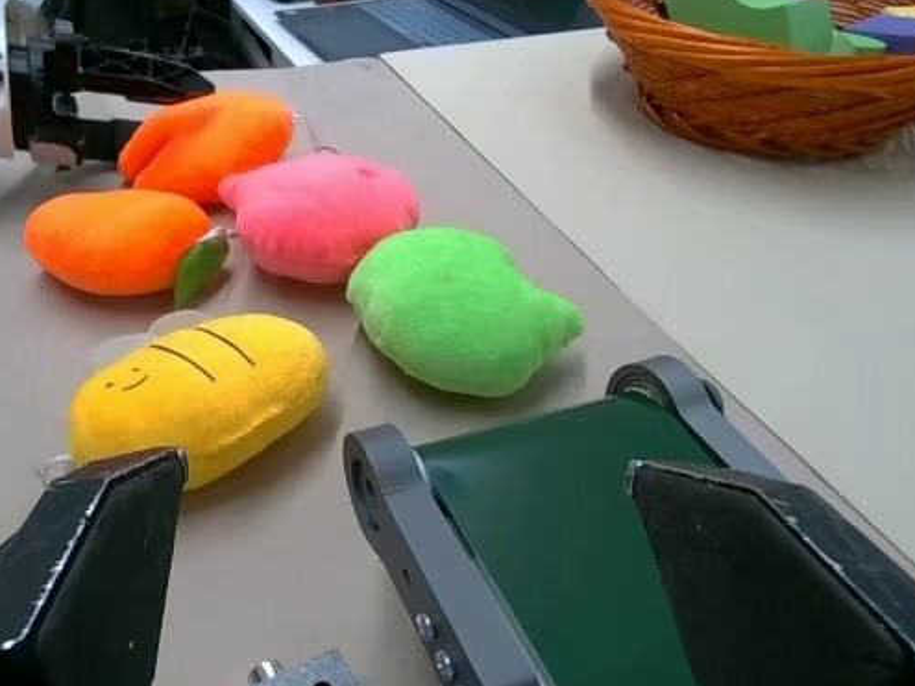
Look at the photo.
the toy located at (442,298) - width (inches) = 3.6
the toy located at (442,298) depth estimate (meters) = 0.307
